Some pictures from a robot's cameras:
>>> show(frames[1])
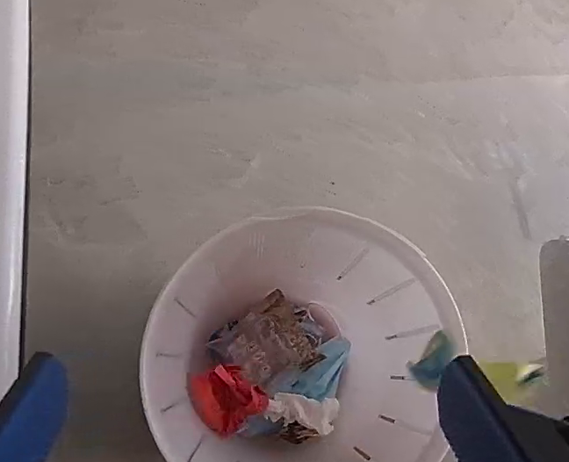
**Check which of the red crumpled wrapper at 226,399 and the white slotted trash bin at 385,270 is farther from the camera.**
the red crumpled wrapper

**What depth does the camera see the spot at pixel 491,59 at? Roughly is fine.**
45 inches

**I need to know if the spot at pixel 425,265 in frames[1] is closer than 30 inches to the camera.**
yes

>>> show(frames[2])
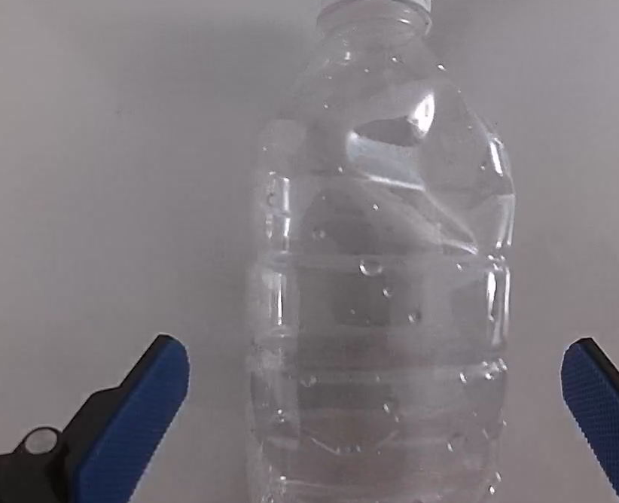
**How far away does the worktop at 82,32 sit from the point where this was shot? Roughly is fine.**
6 inches

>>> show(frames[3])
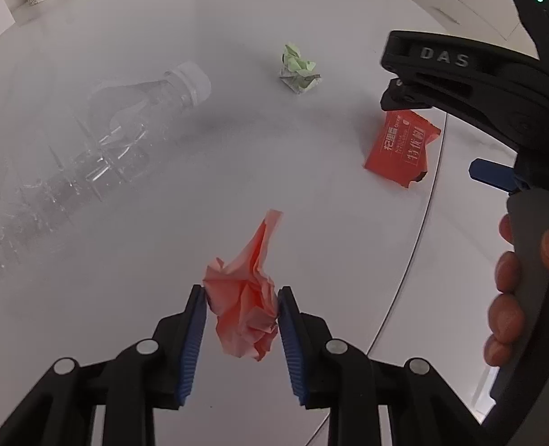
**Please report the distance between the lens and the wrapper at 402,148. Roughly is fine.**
8 inches

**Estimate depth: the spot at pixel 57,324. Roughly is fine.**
5 inches

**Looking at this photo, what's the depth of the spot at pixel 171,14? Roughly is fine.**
9 inches

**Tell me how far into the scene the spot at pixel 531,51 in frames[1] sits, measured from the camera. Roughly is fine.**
46 inches

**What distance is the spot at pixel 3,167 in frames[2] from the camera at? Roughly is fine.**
6 inches

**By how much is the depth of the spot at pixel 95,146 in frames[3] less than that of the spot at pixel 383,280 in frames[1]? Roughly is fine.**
14 inches

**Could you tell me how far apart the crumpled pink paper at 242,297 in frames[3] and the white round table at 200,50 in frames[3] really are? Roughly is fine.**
9 inches

